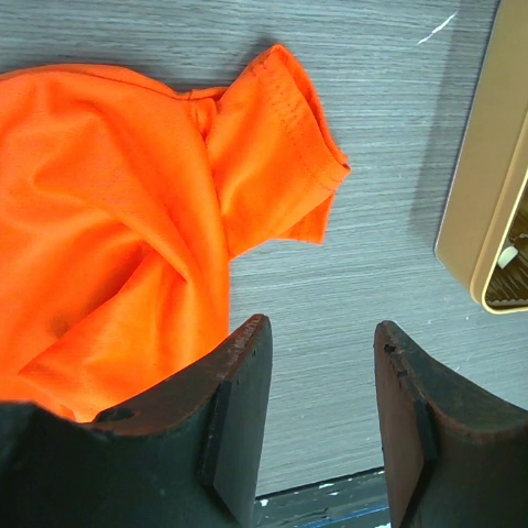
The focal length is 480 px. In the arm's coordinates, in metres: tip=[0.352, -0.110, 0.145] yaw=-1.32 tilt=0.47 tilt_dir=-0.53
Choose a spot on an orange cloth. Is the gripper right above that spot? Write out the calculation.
Orange cloth: pixel (74, 187)
Going straight down, the gripper lands at: (250, 196)
Error right in the image: about -0.077 m
Error up in the image: about 0.015 m
Image right, in the arm's axes = (cos(yaw), sin(yaw)) = (cos(-1.32), sin(-1.32)) = (0.248, -0.969)
Image up, in the arm's axes = (-sin(yaw), cos(yaw)) = (0.969, 0.248)
Move = error right * image right + error up * image up = -0.077 * (0.248, -0.969) + 0.015 * (0.969, 0.248) = (-0.005, 0.078) m
New position = tip + move = (0.352, -0.110) + (-0.005, 0.078) = (0.347, -0.032) m
Length of the move = sqrt((-0.005)^2 + 0.078^2) = 0.078 m
Lined up (within 0.02 m)? 0.078 >= 0.02, so no
